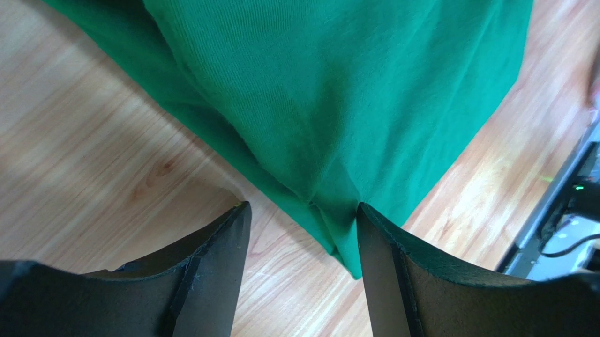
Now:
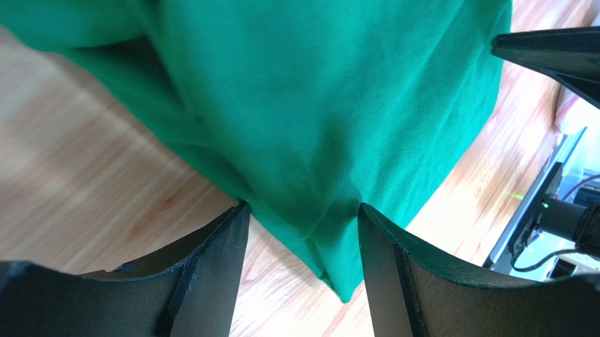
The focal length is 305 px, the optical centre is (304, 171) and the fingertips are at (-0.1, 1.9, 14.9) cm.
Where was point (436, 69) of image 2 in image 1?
[450, 19]
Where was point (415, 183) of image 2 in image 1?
[429, 150]
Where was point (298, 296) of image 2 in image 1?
[308, 272]
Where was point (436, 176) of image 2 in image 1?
[454, 146]
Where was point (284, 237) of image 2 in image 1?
[290, 208]
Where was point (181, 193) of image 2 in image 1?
[180, 158]
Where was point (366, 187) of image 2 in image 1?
[375, 152]
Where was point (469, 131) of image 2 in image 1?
[490, 97]
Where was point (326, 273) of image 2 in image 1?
[337, 249]
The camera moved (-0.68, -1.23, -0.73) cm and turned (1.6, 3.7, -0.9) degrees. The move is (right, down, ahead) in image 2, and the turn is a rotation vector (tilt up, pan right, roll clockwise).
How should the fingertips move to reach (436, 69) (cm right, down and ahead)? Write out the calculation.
Match in image 1: (450, 19)
Lens distortion: small
With the camera's turn undone = (450, 19) rotated by (-1.6, -3.7, 0.9) degrees = (427, 36)
Parallax in y = 36 - 69 = -33 px
Pixels from centre = 36 - 171 = -135 px
Depth = (focal length * move down - pixels from centre * move ahead) / parallax = (305 * (-1.23) - (-135) * (-0.73)) / (-33) = (-375.15 - 98.55) / (-33) = -473.7 / (-33) = 14.4 cm
Right of the camera = (x - centre x) * depth / focal length = (436 - 304) * 14.4 / 305 = 6.2 cm
Down from the camera = (y - centre y) * depth / focal length = (69 - 171) * 14.4 / 305 = -4.8 cm
Offset = (right, down, depth) - fingertips = (6.2, -4.8, 14.4) - (-0.1, 1.9, 14.9) = (6.3, -6.7, -0.5) cm
Between the fingers? no
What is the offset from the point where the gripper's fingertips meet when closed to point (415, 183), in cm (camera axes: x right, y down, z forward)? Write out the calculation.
Match in image 1: (429, 150)
Lens distortion: small
With the camera's turn undone = (429, 150) rotated by (-1.6, -3.7, 0.9) degrees = (407, 161)
Parallax in y = 161 - 183 = -22 px
Pixels from centre = 161 - 171 = -10 px
Depth = (focal length * move down - pixels from centre * move ahead) / parallax = (305 * (-1.23) - (-10) * (-0.73)) / (-22) = (-375.15 - 7.3) / (-22) = -382.45 / (-22) = 17.4 cm
Right of the camera = (x - centre x) * depth / focal length = (415 - 304) * 17.4 / 305 = 6.3 cm
Down from the camera = (y - centre y) * depth / focal length = (183 - 171) * 17.4 / 305 = 0.7 cm
Offset = (right, down, depth) - fingertips = (6.3, 0.7, 17.4) - (-0.1, 1.9, 14.9) = (6.4, -1.2, 2.5) cm
Between the fingers? no
